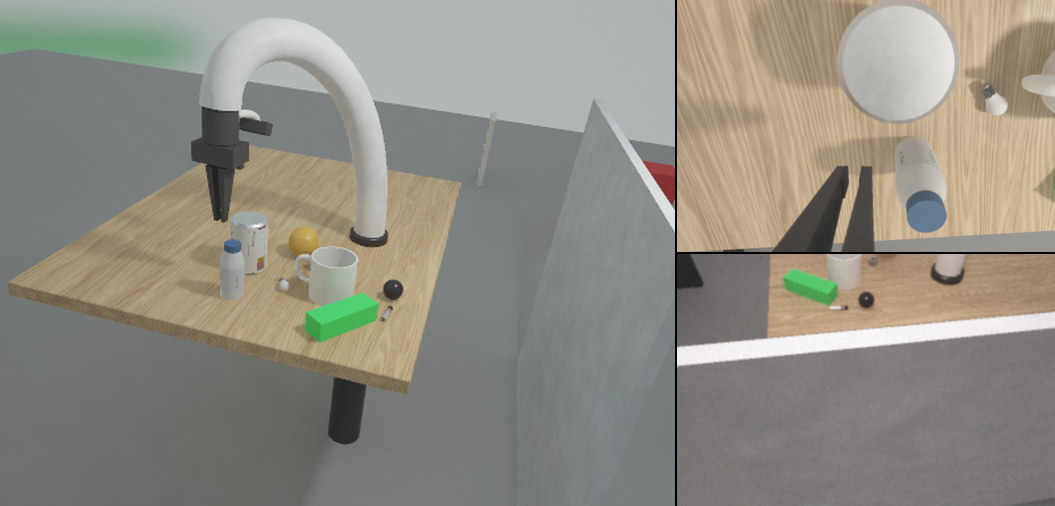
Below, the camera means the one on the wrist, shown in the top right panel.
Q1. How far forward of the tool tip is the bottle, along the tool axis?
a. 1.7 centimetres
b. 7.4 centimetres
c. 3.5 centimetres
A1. c.

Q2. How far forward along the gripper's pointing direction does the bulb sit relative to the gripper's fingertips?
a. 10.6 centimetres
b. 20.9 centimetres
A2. a.

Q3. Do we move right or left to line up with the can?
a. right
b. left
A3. a.

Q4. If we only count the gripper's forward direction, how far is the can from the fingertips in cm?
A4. 1.2 centimetres

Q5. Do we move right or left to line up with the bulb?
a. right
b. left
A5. a.

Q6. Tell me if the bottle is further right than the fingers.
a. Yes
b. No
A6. a.

